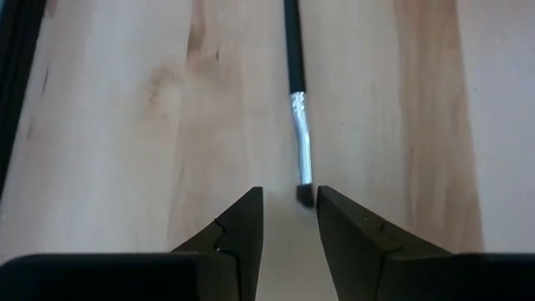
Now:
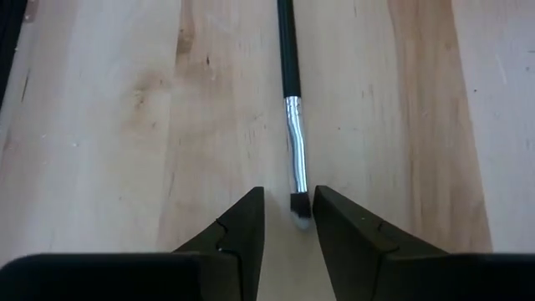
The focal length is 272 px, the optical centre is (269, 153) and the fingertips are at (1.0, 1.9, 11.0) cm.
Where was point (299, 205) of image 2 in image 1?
[304, 196]
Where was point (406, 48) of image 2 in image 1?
[409, 46]
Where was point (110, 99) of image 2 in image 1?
[125, 94]
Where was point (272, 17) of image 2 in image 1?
[278, 15]
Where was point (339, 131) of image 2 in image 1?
[342, 126]
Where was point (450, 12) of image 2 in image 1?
[455, 11]
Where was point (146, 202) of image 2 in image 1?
[158, 193]
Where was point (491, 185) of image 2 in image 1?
[486, 184]
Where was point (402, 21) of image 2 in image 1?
[406, 20]
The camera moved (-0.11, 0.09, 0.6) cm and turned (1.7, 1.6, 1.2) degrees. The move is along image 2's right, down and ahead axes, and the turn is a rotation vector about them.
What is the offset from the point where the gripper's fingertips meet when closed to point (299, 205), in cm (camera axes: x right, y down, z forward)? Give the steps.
Same point in image 1: (304, 196)
Lens distortion: small
Corrected for the turn = (304, 196) rotated by (-1.7, -1.6, -1.2) degrees = (297, 203)
Shift in x = 297 - 299 = -2 px, too small to triangulate
Depth ≈ 10.7 cm
Right of the camera = (x - centre x) × depth / focal length = (299 - 269) × 10.7 / 272 = 1.2 cm
Down from the camera = (y - centre y) × depth / focal length = (205 - 153) × 10.7 / 272 = 2.0 cm
From the fingertips = (right, down, depth) - fingertips = (1.2, 2.0, 10.7) - (1.0, 1.9, 11.0) = (0.2, 0.1, -0.3) cm
Between the fingers? yes
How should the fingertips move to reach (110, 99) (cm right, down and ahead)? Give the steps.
Same point in image 1: (125, 94)
Lens distortion: small
Corrected for the turn = (125, 94) rotated by (-1.7, -1.6, -1.2) degrees = (115, 105)
Shift in y = 105 - 99 = 6 px, too small to triangulate
Depth ≈ 13.3 cm
Right of the camera = (x - centre x) × depth / focal length = (110 - 269) × 13.3 / 272 = -7.8 cm
Down from the camera = (y - centre y) × depth / focal length = (99 - 153) × 13.3 / 272 = -2.6 cm
From the fingertips = (right, down, depth) - fingertips = (-7.8, -2.6, 13.3) - (1.0, 1.9, 11.0) = (-8.8, -4.5, 2.3) cm
Between the fingers? no
